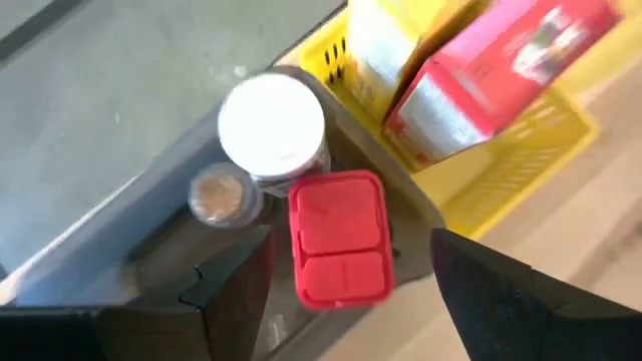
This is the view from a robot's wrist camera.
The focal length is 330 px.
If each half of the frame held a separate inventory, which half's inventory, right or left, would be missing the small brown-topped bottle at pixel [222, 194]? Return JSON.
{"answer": "right"}

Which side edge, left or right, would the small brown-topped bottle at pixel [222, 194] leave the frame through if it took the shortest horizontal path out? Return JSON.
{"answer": "left"}

